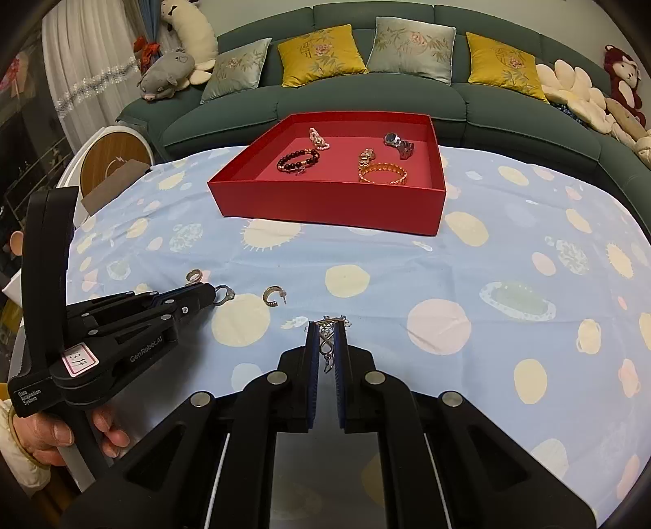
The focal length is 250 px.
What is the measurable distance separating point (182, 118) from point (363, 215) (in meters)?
1.32

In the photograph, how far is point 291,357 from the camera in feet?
0.31

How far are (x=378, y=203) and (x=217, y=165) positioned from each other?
33.7 cm

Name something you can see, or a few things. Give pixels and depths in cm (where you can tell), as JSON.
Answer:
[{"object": "red tray", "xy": [325, 203], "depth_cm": 22.5}, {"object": "round wooden stool", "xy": [110, 163]}, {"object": "silver ring", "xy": [224, 293]}]

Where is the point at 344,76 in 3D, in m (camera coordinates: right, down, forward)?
(0.085, -0.866, 0.919)

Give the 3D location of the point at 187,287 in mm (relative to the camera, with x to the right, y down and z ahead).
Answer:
(-109, 19, 176)

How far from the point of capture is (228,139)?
94.2 centimetres

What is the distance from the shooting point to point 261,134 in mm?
909

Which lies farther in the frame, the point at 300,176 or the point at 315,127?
the point at 315,127

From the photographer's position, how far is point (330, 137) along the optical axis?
40.1cm

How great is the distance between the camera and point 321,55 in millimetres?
912

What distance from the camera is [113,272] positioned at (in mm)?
254

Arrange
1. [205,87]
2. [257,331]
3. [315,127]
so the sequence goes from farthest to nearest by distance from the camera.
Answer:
[205,87]
[315,127]
[257,331]

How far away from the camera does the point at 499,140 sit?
2.157 ft

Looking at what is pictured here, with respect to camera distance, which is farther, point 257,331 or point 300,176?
point 300,176

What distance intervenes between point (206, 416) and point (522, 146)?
3.463ft

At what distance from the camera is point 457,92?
688mm

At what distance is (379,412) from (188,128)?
4.336 ft
